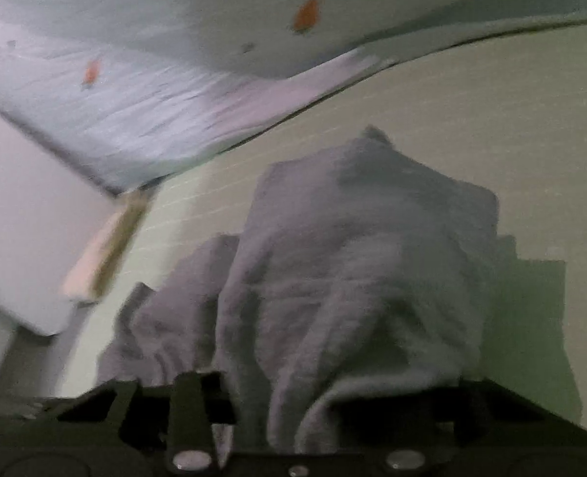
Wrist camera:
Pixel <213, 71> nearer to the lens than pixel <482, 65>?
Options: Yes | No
No
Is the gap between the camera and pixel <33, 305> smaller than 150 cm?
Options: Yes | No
Yes
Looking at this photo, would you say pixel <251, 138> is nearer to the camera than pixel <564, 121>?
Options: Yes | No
No
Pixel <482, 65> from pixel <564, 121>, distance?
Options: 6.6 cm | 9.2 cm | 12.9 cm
12.9 cm
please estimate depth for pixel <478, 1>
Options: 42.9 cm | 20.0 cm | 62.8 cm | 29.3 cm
29.3 cm
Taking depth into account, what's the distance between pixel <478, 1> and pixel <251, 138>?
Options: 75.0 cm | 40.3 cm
40.3 cm
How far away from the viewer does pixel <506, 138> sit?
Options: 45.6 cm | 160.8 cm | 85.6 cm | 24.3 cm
24.3 cm
